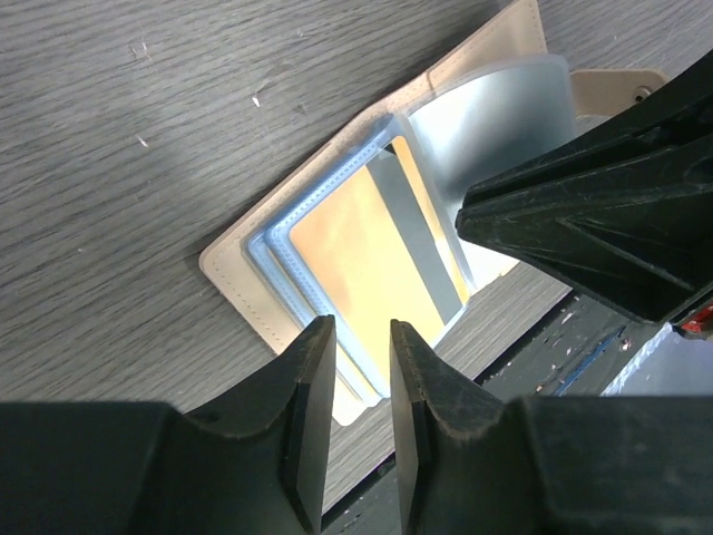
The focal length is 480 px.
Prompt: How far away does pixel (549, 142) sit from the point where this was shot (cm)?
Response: about 19.5 centimetres

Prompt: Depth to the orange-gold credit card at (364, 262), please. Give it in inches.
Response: about 6.7 inches

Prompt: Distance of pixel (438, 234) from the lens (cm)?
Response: about 18.9 centimetres

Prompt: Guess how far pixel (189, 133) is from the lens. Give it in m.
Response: about 0.135 metres

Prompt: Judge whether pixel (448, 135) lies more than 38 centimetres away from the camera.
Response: no

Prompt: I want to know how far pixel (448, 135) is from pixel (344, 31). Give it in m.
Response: about 0.051 metres

